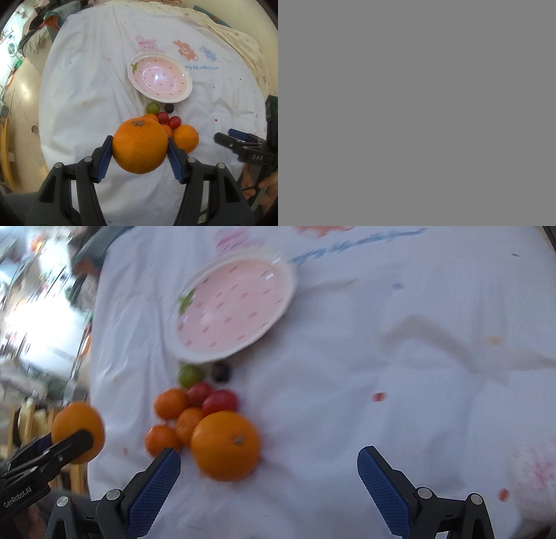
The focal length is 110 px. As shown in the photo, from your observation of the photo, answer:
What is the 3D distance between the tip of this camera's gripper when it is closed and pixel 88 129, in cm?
12.8

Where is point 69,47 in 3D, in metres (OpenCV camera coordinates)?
(-0.254, -0.230, 0.272)

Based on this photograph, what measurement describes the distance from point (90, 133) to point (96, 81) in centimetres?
13.4

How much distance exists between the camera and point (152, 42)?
376mm

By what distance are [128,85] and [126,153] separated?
8.50 inches

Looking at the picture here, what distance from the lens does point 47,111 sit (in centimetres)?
20.2

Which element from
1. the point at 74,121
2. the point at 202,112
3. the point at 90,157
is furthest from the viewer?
the point at 202,112

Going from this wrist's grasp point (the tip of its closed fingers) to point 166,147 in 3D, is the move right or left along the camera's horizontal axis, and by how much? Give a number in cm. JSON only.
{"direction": "right", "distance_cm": 2.6}

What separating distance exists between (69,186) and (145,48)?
42.7 cm

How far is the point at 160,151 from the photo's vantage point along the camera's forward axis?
0.297 feet

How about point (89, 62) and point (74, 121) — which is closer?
point (74, 121)

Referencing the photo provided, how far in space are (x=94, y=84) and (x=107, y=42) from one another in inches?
8.43

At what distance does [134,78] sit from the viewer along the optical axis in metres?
0.280

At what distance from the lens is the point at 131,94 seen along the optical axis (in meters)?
0.266

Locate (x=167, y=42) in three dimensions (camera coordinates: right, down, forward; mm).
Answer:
(125, -307, 391)

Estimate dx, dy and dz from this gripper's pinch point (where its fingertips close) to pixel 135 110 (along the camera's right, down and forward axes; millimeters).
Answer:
(-9, -38, 121)

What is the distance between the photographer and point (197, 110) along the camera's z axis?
27.6cm

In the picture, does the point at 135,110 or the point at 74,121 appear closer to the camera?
the point at 74,121

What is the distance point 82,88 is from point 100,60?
0.114 metres

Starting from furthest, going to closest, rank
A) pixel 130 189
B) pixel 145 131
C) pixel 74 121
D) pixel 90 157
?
pixel 74 121
pixel 130 189
pixel 145 131
pixel 90 157

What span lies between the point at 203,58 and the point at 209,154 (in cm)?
41.3

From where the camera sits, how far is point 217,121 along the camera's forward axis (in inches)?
10.63

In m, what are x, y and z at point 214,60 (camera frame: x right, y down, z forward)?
(0.378, -0.260, 0.397)

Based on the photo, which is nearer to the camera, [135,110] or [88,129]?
[88,129]

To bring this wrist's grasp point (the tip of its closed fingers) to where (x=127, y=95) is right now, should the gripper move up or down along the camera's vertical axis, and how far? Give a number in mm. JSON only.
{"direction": "up", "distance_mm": 74}

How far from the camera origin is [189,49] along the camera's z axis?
0.395m

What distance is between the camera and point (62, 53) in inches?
10.19
